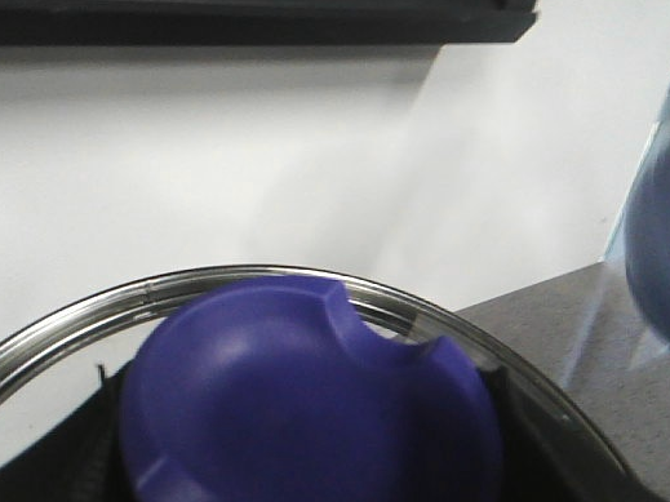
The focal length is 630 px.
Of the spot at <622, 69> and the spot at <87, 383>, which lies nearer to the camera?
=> The spot at <87, 383>.
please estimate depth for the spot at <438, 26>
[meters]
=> 0.396 m.
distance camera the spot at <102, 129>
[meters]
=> 0.365 m.
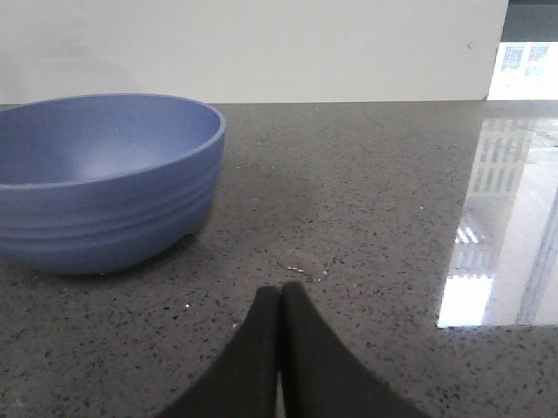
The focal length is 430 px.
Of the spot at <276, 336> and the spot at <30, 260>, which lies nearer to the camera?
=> The spot at <276, 336>.
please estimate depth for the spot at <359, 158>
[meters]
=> 0.391 m.
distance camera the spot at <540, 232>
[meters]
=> 0.280 m.
